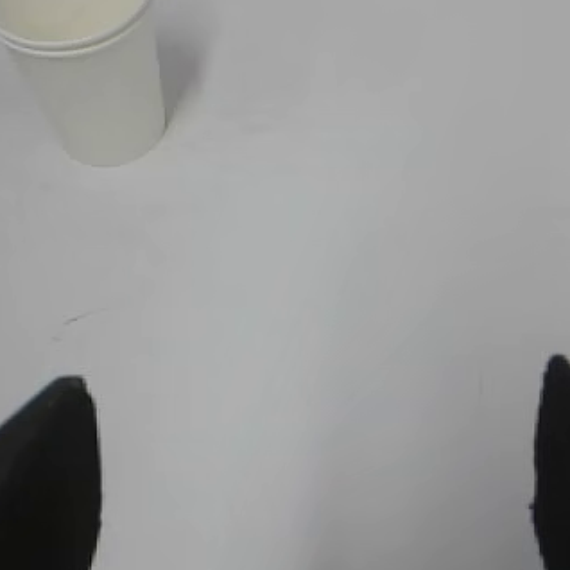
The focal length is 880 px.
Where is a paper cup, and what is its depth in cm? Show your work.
Location: (63, 0)
Edge pixels: (27, 84), (149, 8)
Apparent size = √((149 − 27)² + (84 − 8)²) = 144 px
Physical size ≈ 6.2 cm
Depth = focal length × physical size ÷ apparent size = 880 × 6.2 ÷ 144 = 37.9 cm
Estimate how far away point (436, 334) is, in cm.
37.4
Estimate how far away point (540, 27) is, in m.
0.483
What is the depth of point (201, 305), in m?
0.385
